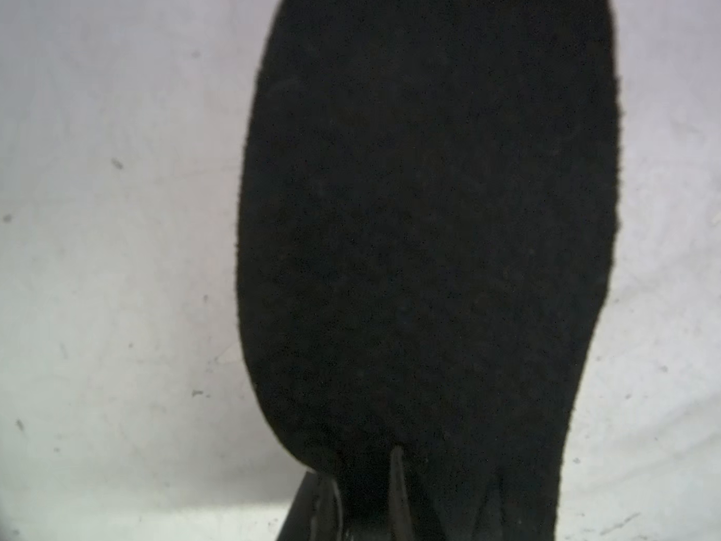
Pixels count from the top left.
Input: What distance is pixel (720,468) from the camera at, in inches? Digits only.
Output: 4.1
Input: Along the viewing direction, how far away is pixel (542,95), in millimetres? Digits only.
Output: 74
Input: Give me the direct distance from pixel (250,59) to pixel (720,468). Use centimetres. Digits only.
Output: 16.1
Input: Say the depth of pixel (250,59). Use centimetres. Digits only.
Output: 6.8
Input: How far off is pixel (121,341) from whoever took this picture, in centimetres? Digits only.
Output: 8.1
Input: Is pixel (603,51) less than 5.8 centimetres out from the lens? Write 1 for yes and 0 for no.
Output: 0
